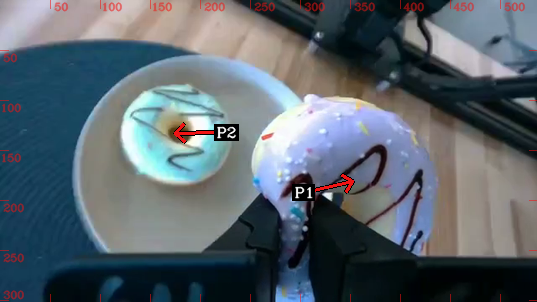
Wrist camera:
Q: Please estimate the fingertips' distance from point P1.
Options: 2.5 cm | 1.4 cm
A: 2.5 cm
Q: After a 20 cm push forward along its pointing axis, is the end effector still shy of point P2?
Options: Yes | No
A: No
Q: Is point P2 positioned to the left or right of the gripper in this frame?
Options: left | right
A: left
